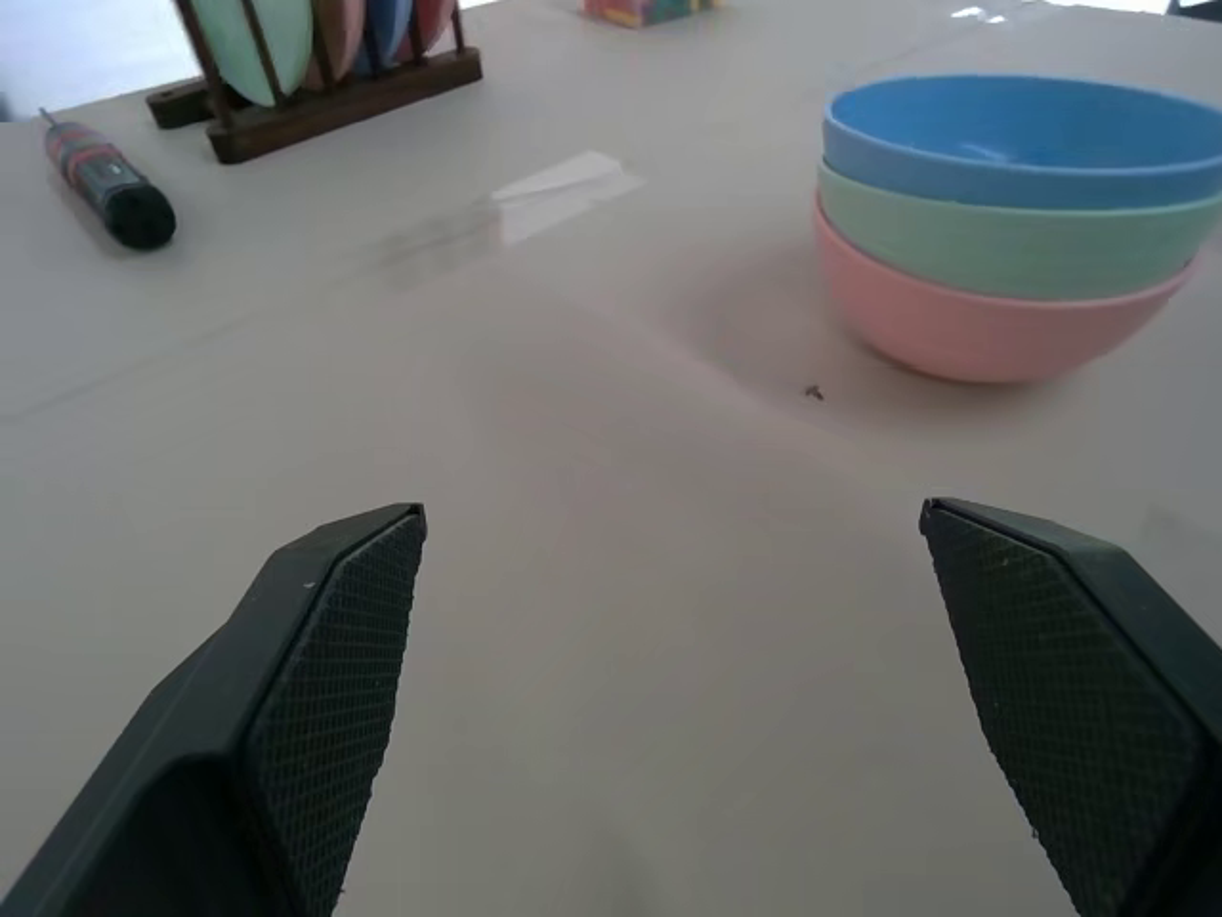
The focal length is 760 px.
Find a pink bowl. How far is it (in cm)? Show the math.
Pixel: (967, 329)
Edge pixels: (826, 274), (1133, 333)
Apparent span = √((1133 - 826)² + (333 - 274)²) = 313 px
Physical span ≈ 10.0 cm
Distance from the camera = focal length · physical span / apparent span = 760 · 10.0 / 313 = 24.3 cm
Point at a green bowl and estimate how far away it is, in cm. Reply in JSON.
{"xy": [1005, 239], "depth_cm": 22.1}
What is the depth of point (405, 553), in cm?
9.5
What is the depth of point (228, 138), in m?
0.487
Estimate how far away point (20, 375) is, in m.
0.328
